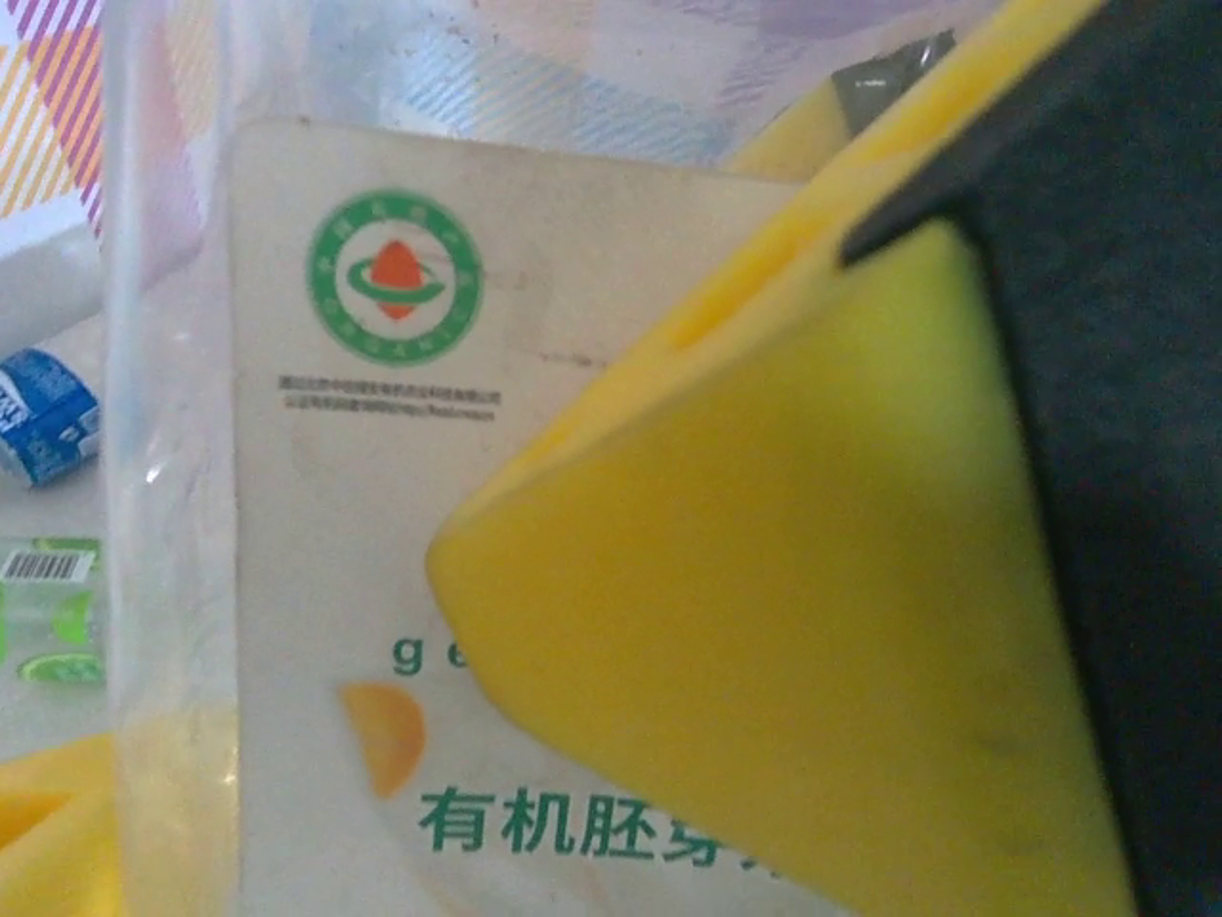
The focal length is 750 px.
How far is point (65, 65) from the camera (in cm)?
43.4
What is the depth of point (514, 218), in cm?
6.0
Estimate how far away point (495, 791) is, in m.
0.070
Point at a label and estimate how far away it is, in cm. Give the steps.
Location: (48, 409)
Opposite edges: (49, 354), (49, 482)
Span in the image = 482 − 354 = 128 px
Real span ≈ 6.9 cm
Distance from the camera = focal length × real span / span in the image = 750 × 6.9 / 128 = 40.4 cm
